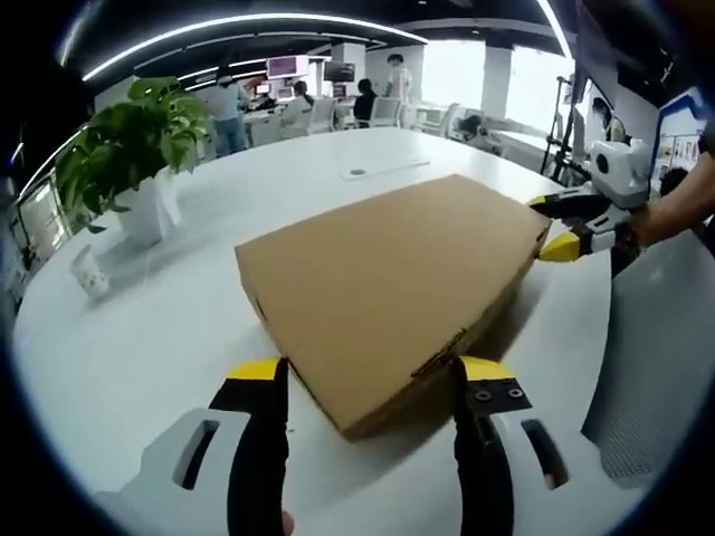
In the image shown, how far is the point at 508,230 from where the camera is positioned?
0.630 ft

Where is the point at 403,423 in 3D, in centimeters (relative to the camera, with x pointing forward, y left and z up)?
(15.2, -2.8, -12.9)

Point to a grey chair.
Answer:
(659, 347)

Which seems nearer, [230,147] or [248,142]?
[230,147]

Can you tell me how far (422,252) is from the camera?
0.16m

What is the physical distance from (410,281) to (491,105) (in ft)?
17.77

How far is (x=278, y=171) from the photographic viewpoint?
570mm

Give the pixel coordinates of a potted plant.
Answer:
(123,146)

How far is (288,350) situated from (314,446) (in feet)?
0.34

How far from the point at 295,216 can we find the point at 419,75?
6.14 m

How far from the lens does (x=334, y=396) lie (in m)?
0.09

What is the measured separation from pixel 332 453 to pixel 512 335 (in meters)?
0.21

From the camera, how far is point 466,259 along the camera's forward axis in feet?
0.51

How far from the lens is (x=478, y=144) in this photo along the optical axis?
12.387 feet

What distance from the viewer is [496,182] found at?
0.56m

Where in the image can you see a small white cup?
(89,274)

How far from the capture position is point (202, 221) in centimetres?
37.9

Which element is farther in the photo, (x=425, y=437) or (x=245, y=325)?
(x=245, y=325)

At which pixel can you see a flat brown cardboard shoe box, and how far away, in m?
[385, 274], 0.140 m

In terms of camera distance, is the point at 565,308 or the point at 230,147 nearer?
the point at 565,308

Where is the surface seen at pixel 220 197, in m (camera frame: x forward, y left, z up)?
(0.460, 0.340, 0.143)

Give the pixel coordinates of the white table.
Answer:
(145, 335)
